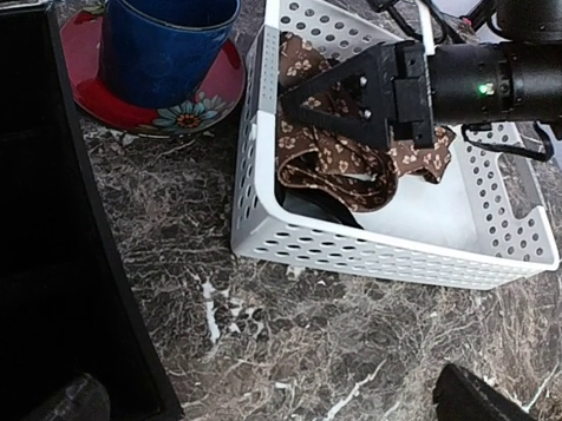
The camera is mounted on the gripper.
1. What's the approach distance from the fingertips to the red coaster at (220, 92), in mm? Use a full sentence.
The approach-axis offset between the TCP and the red coaster at (220, 92) is 258 millimeters.
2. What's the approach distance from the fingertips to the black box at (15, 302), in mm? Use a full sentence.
The approach-axis offset between the TCP and the black box at (15, 302) is 55 millimeters.
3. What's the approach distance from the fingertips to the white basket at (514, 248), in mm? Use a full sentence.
The approach-axis offset between the TCP and the white basket at (514, 248) is 220 millimeters.
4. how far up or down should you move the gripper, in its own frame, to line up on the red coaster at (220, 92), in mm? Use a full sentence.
The gripper's vertical error to the red coaster at (220, 92), expressed in its own frame, is 26 millimeters up.
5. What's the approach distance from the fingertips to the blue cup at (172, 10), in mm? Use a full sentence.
The approach-axis offset between the TCP and the blue cup at (172, 10) is 253 millimeters.
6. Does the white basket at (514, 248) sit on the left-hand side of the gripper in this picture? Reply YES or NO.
NO.
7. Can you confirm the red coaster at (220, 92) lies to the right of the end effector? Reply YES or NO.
NO.
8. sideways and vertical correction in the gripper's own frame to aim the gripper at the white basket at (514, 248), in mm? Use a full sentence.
To center the white basket at (514, 248) on the tool axis, the gripper moves 236 millimeters right and 103 millimeters down.
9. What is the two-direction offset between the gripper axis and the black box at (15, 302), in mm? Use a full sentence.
In the tool frame, pointing the fingers straight at the black box at (15, 302) calls for a shift of 113 millimeters left and 22 millimeters down.
